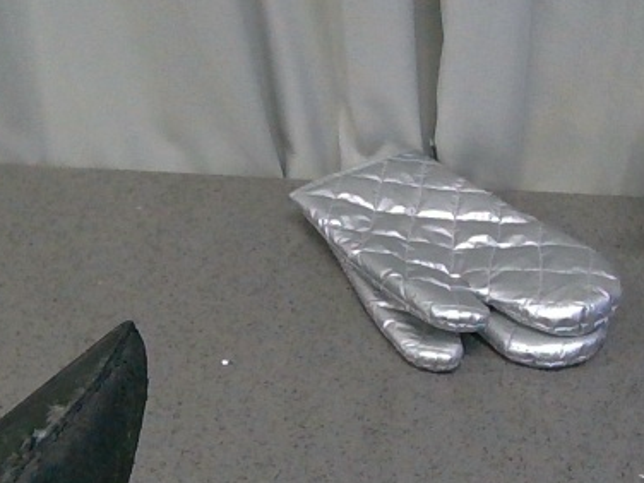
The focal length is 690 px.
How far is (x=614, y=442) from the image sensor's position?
1.415 feet

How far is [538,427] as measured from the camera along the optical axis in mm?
443

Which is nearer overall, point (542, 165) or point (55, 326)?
point (55, 326)

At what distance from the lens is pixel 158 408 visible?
0.462m

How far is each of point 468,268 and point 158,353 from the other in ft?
0.792

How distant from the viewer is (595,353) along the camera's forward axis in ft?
1.606

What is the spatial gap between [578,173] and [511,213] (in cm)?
13.6

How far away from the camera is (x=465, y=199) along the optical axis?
60.5 centimetres

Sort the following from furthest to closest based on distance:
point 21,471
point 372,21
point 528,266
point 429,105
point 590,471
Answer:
1. point 429,105
2. point 372,21
3. point 528,266
4. point 590,471
5. point 21,471

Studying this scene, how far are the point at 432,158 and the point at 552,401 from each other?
29.3 cm

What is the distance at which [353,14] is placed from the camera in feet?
1.922

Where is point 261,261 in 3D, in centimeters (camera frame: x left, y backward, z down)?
(5.2, -59.5, 1.7)

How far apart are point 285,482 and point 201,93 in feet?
1.283

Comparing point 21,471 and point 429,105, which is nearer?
point 21,471

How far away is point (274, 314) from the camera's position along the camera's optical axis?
538 millimetres

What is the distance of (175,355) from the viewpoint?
0.502 metres

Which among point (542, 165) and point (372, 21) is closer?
point (372, 21)

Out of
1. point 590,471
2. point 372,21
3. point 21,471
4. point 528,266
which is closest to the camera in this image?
point 21,471

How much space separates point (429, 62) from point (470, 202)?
0.139m

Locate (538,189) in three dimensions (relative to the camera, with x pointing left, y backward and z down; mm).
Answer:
(-223, -689, -54)

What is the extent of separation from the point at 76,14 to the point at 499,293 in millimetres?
455

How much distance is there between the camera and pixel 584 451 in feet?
1.400

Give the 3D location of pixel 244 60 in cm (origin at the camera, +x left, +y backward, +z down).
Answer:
(7.2, -63.7, -16.9)
